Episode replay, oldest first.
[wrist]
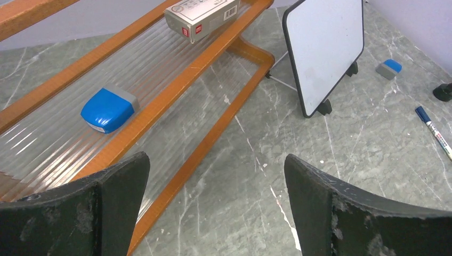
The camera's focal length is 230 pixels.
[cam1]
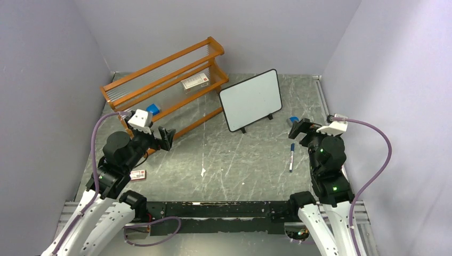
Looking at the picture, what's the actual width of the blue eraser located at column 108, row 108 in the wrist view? A gripper closing on the blue eraser located at column 108, row 108 in the wrist view needs an opening of about 5.3 centimeters.
